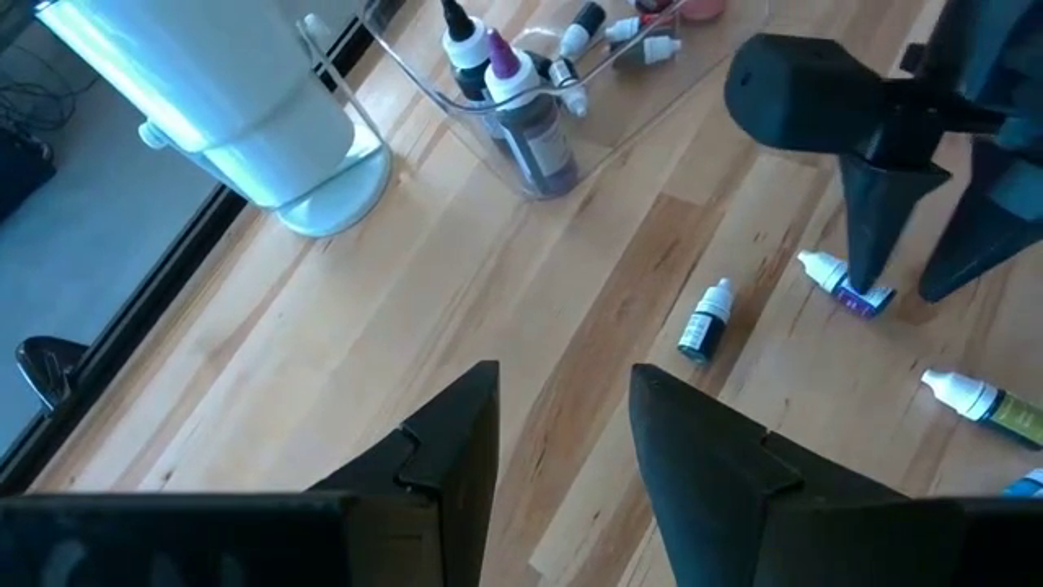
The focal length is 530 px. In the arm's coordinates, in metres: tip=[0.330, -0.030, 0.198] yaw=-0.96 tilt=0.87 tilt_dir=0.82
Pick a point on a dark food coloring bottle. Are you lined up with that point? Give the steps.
Dark food coloring bottle: at (704, 331)
Spot straight below the gripper: (633, 504)
Offset right in the picture ≈ 0.047 m
Offset up in the picture ≈ 0.082 m
Picture right, in the arm's axes = (cos(yaw), sin(yaw)) = (cos(-0.96), sin(-0.96)) = (0.574, -0.819)
Picture up, in the arm's axes = (-sin(yaw), cos(yaw)) = (0.819, 0.574)
Move = offset right × picture right + offset up × picture up = 0.047 × (0.574, -0.819) + 0.082 × (0.819, 0.574) = (0.094, 0.009) m
New position = tip + move = (0.330, -0.030) + (0.094, 0.009) = (0.424, -0.021) m
Length of the move = √(0.094² + 0.009²) = 0.094 m
Lined up (within 0.02 m)? 0.094 ≥ 0.02, so no
